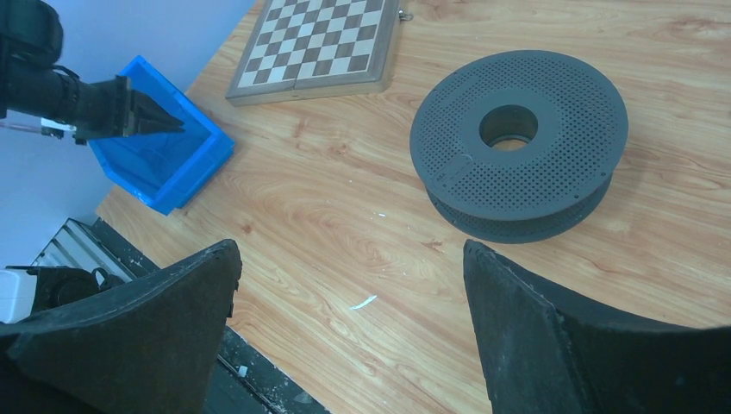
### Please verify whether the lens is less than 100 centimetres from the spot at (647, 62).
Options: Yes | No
Yes

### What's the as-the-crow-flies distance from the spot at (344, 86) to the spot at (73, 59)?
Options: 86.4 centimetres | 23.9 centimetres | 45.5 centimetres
45.5 centimetres

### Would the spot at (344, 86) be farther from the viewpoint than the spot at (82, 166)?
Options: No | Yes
No

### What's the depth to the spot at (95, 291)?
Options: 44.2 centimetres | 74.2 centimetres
44.2 centimetres

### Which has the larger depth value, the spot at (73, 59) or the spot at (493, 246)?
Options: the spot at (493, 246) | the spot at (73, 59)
the spot at (73, 59)

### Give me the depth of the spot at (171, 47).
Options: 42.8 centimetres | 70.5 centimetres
70.5 centimetres

